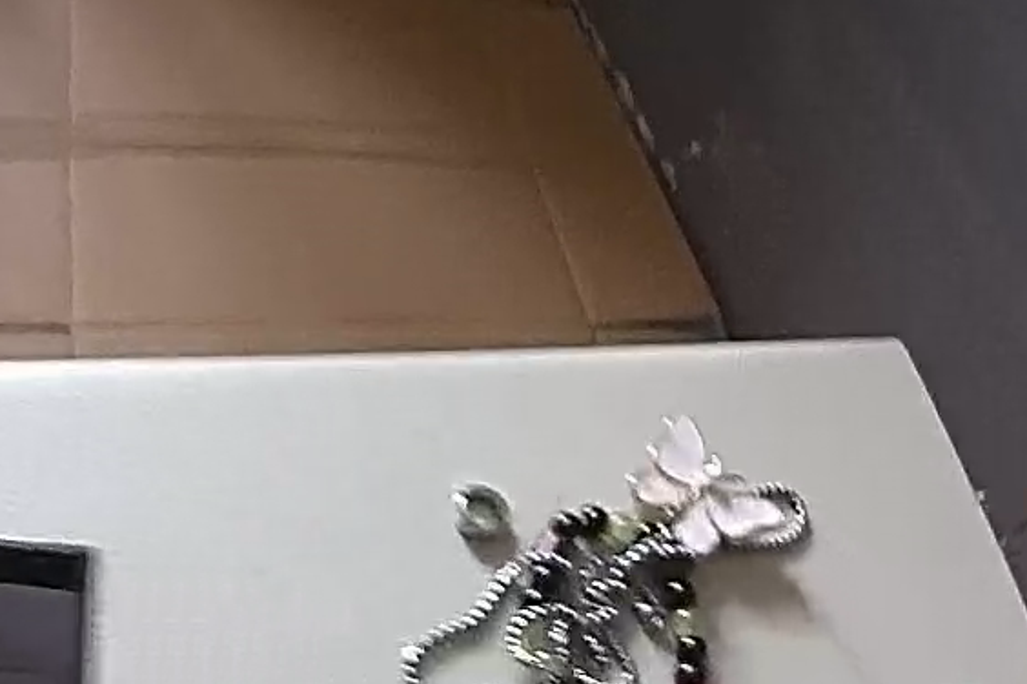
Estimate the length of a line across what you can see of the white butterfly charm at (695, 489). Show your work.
Real size ≈ 4.0 cm
Edges: (650, 455), (770, 545)
Size in pixels = √((770 - 650)² + (545 - 455)²) = 150 px
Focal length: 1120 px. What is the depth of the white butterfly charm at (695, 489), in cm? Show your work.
Depth = focal length × real size / size in pixels = 1120 × 4.0 / 150 = 29.9 cm
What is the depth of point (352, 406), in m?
0.274
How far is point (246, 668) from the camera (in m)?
0.229
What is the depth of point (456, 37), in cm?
111.5
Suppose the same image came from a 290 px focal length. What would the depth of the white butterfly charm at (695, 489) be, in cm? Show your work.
Depth = focal length × real size / size in pixels = 290 × 4.0 / 150 = 7.7 cm
